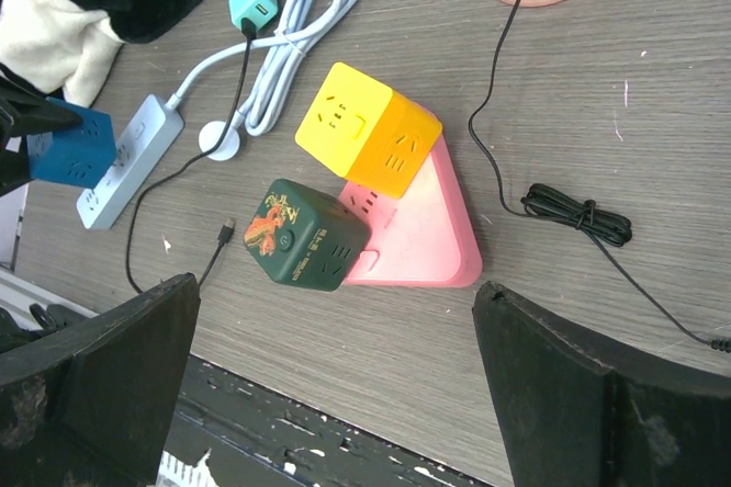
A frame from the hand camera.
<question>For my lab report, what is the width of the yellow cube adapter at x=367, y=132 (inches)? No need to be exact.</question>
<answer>2 in</answer>
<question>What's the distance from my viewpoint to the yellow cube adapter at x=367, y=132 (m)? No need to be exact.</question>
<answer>0.27 m</answer>
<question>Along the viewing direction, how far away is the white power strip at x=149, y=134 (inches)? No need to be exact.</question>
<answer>19 in</answer>
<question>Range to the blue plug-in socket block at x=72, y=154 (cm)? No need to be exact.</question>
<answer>44 cm</answer>
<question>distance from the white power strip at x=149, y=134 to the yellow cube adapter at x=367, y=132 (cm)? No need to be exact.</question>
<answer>31 cm</answer>
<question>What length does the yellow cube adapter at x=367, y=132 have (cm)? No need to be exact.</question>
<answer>8 cm</answer>
